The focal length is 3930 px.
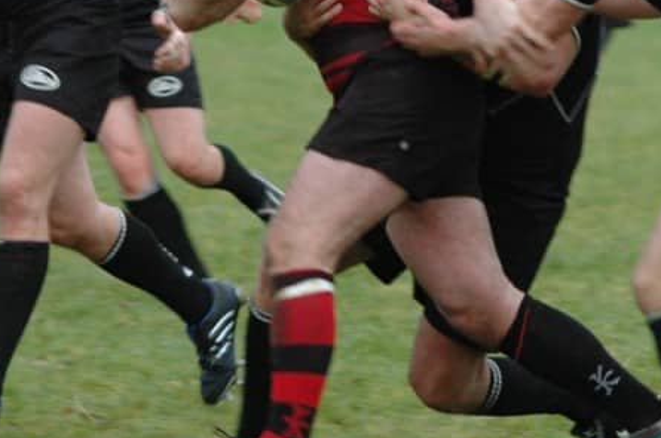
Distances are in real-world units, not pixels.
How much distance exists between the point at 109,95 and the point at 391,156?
250cm

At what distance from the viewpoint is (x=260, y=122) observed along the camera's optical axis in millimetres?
25612

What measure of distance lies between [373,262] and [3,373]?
1.18 meters

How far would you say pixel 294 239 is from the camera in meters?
10.1

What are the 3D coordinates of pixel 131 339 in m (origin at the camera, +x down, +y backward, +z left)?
(0.45, -14.61, 0.74)

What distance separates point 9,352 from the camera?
11.8 metres

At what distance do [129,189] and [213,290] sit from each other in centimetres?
230

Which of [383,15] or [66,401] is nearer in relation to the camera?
[383,15]

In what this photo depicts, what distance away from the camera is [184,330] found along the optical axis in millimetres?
14897

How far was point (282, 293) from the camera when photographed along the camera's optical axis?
33.2ft

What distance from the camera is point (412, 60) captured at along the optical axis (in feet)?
34.0

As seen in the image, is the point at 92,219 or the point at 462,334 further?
the point at 92,219

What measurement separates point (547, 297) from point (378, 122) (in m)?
5.59

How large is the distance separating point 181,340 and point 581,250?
3532 mm

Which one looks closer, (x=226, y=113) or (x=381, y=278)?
(x=381, y=278)

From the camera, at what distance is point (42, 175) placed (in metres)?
12.0

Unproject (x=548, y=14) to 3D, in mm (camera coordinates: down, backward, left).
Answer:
(-504, -9651, -537)

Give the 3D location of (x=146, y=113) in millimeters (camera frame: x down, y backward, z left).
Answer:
(-440, -16401, 768)

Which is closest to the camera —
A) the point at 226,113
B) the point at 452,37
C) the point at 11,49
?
the point at 452,37

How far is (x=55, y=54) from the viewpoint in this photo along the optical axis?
12.2 m

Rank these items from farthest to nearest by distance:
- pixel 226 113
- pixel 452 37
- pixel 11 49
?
1. pixel 226 113
2. pixel 11 49
3. pixel 452 37

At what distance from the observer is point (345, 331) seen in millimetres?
14746

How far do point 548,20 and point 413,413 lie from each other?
3.14 meters
